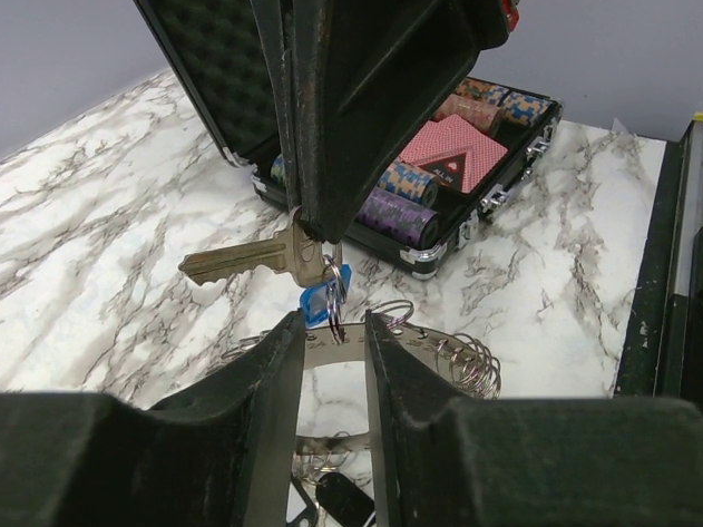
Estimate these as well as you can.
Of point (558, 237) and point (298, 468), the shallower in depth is point (298, 468).
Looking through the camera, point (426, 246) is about 36 centimetres away.
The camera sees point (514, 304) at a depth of 35 centimetres.
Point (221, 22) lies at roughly 41 centimetres from the camera.
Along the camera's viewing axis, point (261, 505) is 8 centimetres out.
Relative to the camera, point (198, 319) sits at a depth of 36 centimetres.
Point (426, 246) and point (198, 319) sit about 20 centimetres from each other.
